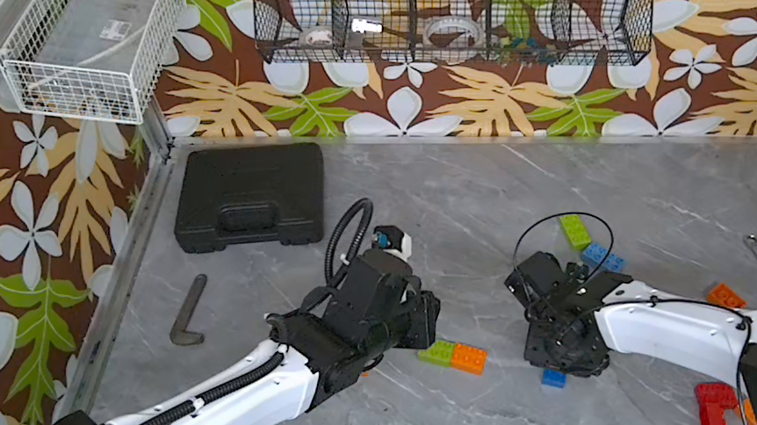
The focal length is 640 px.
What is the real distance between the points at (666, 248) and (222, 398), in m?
0.80
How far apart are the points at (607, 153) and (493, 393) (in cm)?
53.6
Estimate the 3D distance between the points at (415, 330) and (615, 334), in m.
0.23
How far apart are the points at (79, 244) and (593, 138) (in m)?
0.93
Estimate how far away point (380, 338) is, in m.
0.70
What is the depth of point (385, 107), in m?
1.22
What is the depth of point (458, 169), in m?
1.19
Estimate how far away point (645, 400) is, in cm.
91.8
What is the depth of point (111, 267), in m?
1.10
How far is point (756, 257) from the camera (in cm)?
106.5
